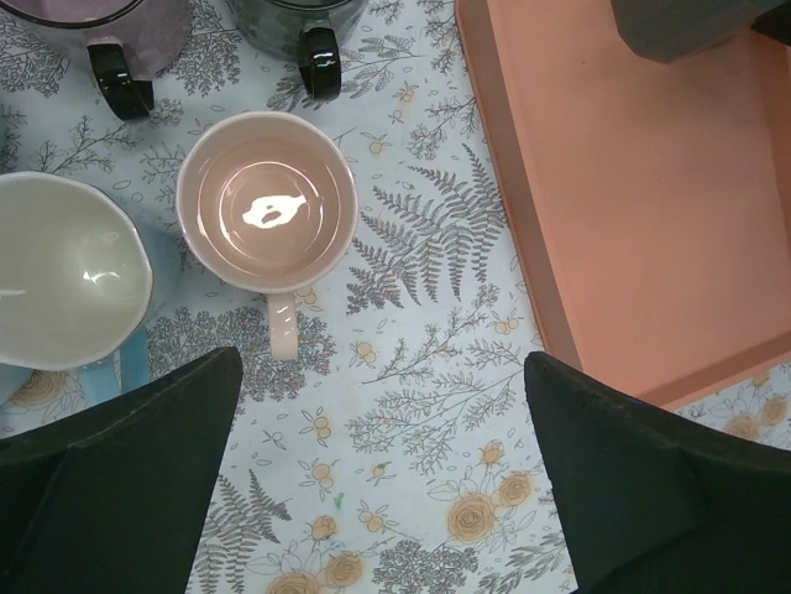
Placing a thin print of this photo face down on a lightbox and looking down through the paper, which side would the mug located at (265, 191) appear on: left or right? Format: JSON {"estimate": "right"}
Which border of the image, right or left, is farther from the mug? Format: JSON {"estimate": "right"}
